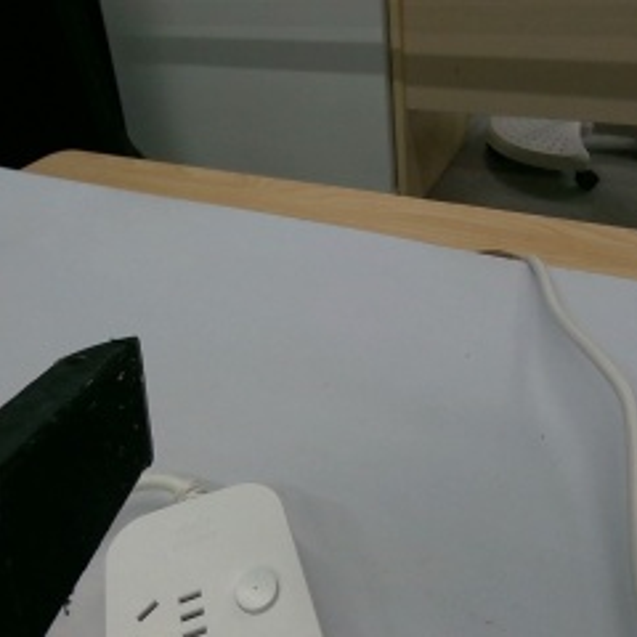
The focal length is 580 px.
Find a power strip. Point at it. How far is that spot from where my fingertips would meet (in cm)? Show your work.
Where the fingertips would meet: pixel (392, 351), depth ≈ 11.2 cm
Power strip: pixel (205, 577), depth ≈ 20.0 cm
Forward = object depth - fingertip depth = 20.0 - 11.2 = 8.8 cm
Right of the fingertips ≈ -5.8 cm
Down from the fingertips ≈ 8.4 cm
Distance = √(forward² + right² + down²) = √(8.8² + (-5.8)² + 8.4²) = 13.5 cm
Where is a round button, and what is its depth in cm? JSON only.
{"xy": [256, 590], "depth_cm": 19.3}
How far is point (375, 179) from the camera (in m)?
1.456
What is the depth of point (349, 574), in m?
0.229
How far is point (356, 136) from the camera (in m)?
1.408
